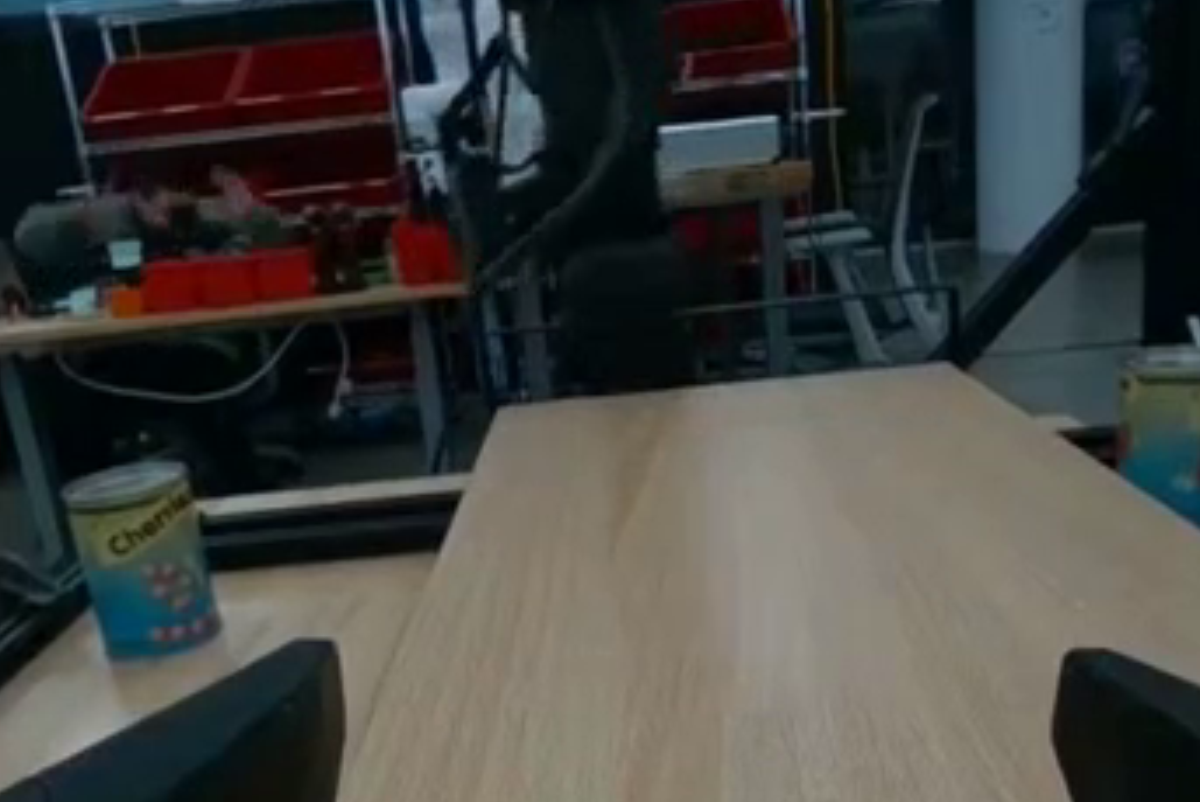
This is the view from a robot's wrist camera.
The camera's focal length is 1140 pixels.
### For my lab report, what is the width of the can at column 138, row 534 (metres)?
0.064 m

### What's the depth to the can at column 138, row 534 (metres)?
0.631 m

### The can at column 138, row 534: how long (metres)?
0.110 m

